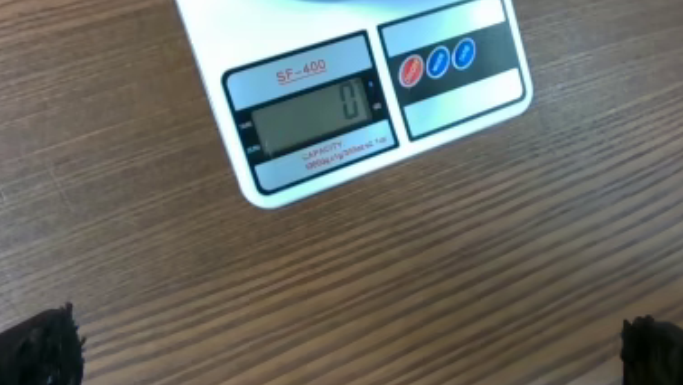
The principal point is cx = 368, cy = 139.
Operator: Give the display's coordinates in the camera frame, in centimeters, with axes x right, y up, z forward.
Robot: [-2.2, 1.0, 25.6]
